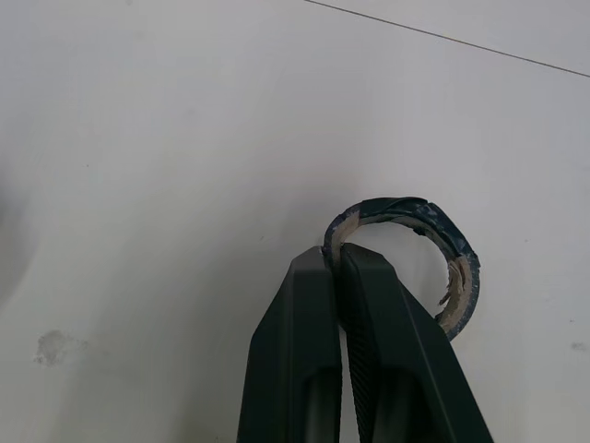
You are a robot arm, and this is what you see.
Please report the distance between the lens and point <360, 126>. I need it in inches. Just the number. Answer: 5.5
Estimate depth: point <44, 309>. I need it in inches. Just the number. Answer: 4.2
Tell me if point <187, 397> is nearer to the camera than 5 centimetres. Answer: no
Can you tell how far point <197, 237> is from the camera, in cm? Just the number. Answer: 11.8
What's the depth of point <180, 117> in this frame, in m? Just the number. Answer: 0.135
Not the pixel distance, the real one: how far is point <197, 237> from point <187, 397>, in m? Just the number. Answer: 0.047
